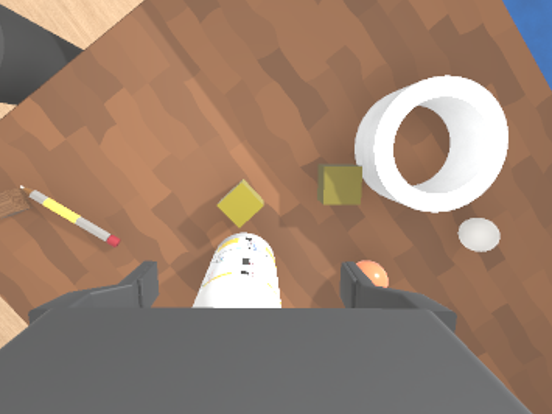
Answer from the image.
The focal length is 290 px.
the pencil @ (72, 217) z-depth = 27 cm
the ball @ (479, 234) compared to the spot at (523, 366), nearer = the ball @ (479, 234)
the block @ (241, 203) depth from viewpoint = 26 cm
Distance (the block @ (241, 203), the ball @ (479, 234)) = 21 cm
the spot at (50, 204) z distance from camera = 27 cm
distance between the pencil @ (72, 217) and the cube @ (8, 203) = 5 cm
